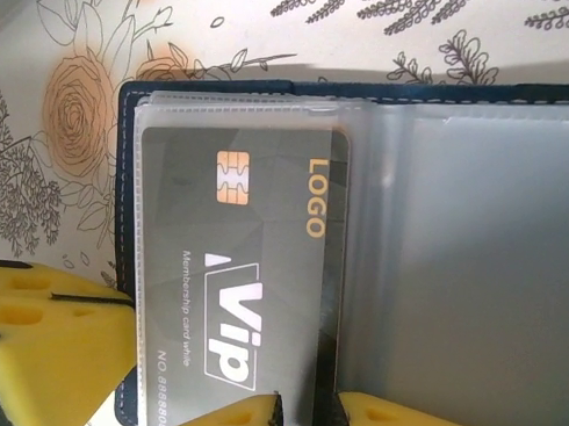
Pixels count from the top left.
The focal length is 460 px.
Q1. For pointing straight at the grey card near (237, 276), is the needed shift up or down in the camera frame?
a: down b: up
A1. b

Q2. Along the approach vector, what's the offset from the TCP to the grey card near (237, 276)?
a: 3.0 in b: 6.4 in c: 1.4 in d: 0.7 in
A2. d

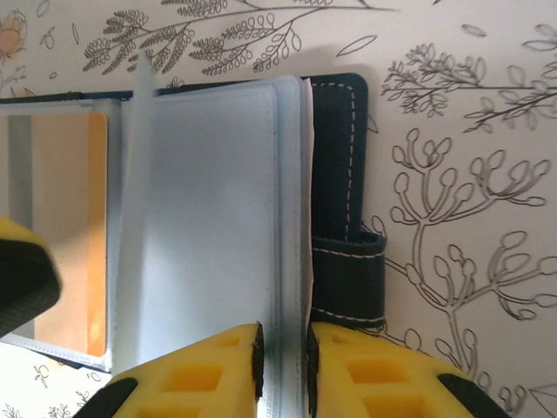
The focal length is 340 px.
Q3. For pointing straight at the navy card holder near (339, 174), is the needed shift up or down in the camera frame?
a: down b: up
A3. b

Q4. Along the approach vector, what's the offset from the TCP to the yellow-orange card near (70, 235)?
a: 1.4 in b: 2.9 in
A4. a

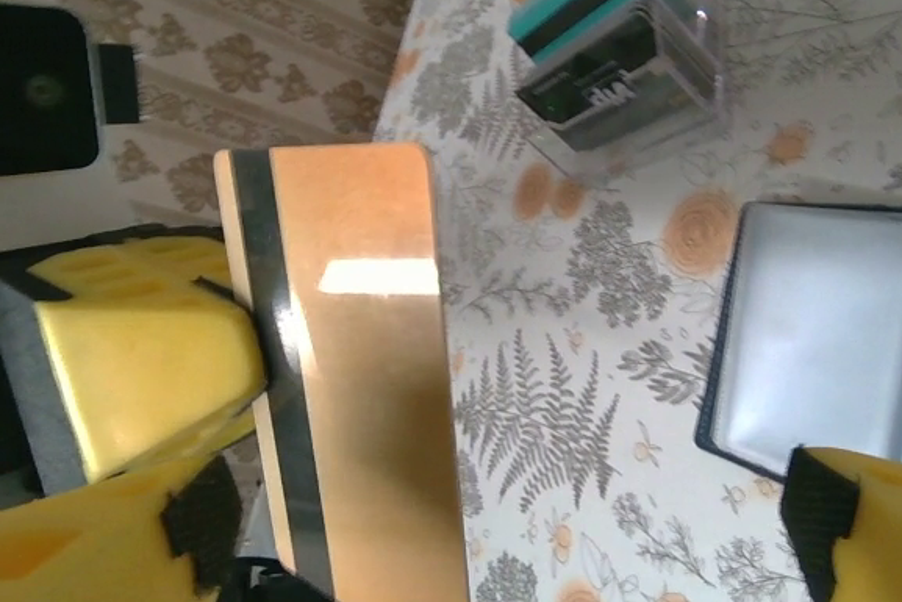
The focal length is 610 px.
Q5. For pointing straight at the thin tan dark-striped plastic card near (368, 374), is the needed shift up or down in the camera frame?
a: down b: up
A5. b

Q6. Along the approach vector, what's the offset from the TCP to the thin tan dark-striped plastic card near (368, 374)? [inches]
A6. 0.3 in

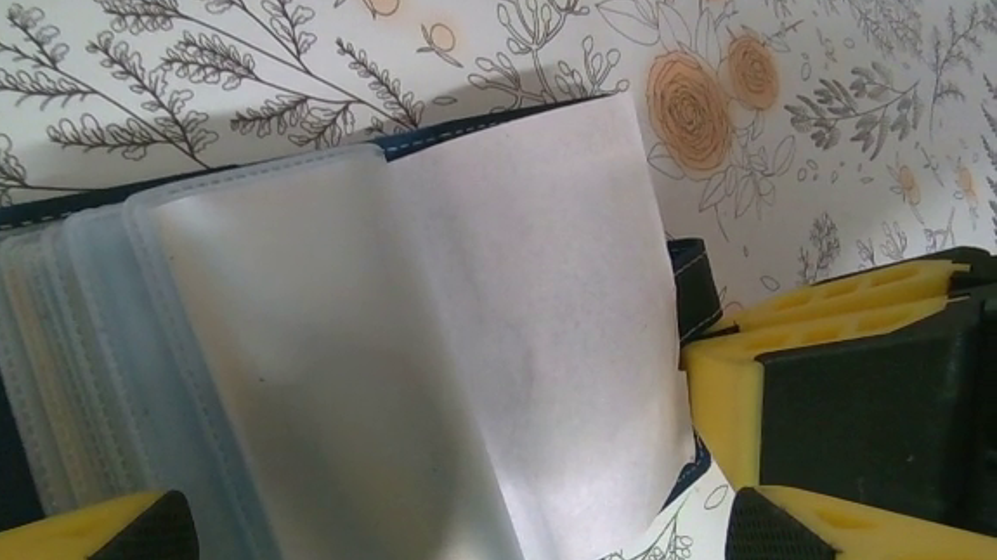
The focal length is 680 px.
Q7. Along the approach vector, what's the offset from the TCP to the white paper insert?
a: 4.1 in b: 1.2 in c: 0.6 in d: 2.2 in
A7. d

